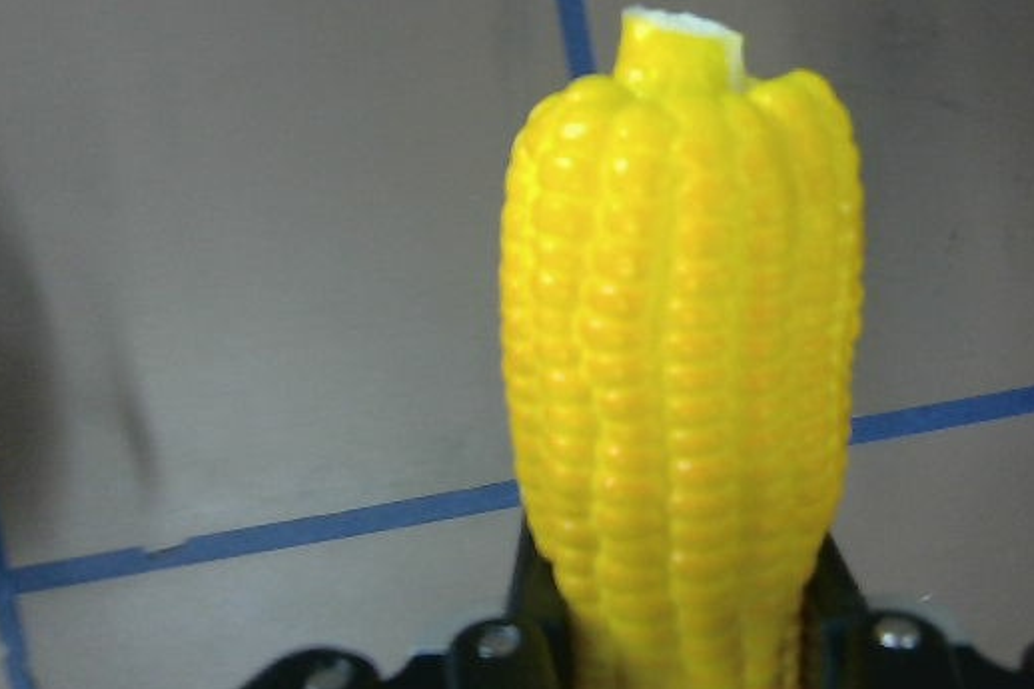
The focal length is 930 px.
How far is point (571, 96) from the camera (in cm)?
11.7
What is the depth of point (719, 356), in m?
0.11
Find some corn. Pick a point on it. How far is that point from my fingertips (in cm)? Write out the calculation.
Where the fingertips would meet: at (670, 558), depth ~ 16.0 cm
Corn: at (683, 230), depth ~ 10.9 cm
Ahead = object depth - fingertip depth = 10.9 - 16.0 = -5.1 cm
Right of the fingertips ~ -0.2 cm
Down from the fingertips ~ -5.7 cm
Straight-line distance = sqrt(ahead**2 + right**2 + down**2) = sqrt((-5.1)**2 + (-0.2)**2 + (-5.7)**2) = 7.7 cm
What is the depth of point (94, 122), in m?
0.33
